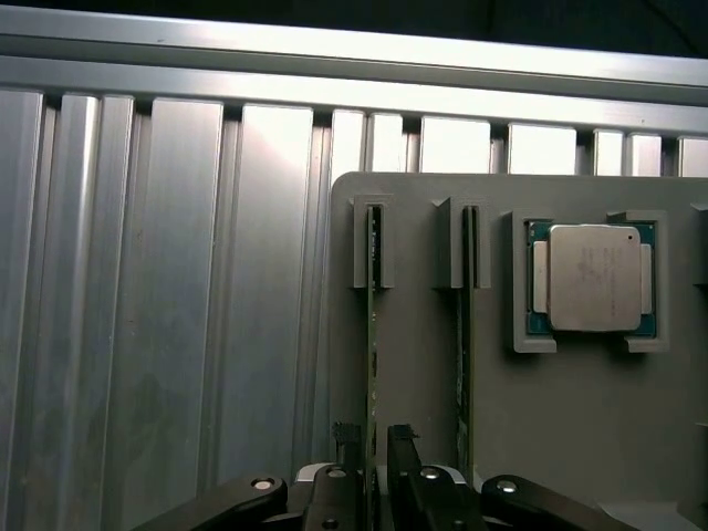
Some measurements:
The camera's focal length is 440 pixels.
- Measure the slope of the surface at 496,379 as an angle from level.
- 1 deg.
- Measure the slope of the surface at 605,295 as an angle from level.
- 1 deg.
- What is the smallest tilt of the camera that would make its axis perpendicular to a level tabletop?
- 4 deg.
